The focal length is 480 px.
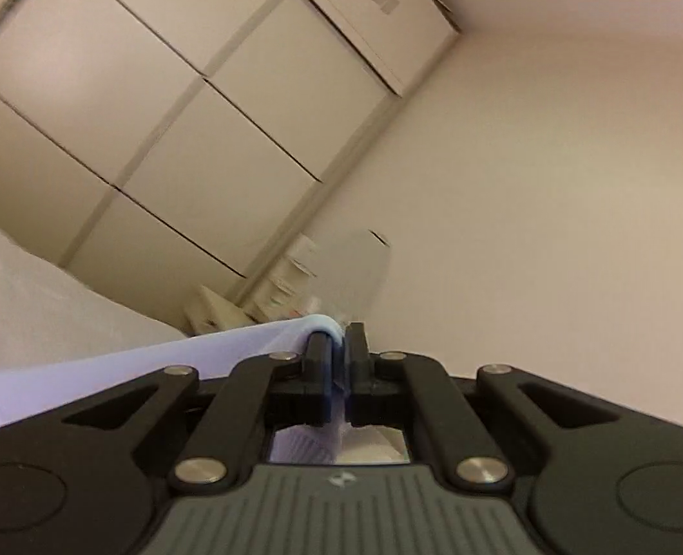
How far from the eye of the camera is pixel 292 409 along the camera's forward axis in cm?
10.5

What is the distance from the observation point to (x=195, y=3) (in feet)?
5.521

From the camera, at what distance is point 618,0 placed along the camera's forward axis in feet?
4.660

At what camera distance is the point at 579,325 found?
1265 mm

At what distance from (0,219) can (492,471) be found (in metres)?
2.150

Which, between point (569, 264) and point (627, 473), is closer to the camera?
point (627, 473)

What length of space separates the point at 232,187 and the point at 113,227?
0.570 metres

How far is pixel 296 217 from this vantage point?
2.326 m

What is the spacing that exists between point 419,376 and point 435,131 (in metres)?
2.145

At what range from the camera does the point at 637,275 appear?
1.207m

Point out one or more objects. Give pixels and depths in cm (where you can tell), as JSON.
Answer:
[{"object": "light blue garment", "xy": [107, 380]}, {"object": "white wardrobe", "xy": [171, 90], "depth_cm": 179.6}]

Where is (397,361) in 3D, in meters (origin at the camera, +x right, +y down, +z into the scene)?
(0.013, 0.019, 0.109)

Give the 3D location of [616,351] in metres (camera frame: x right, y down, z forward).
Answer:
(0.744, 0.222, 1.156)

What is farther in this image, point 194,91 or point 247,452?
point 194,91

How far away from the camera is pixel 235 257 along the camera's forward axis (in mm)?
2271

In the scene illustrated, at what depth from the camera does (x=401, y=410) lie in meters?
0.102

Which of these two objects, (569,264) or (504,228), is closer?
(569,264)

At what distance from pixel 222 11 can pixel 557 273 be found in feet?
5.390
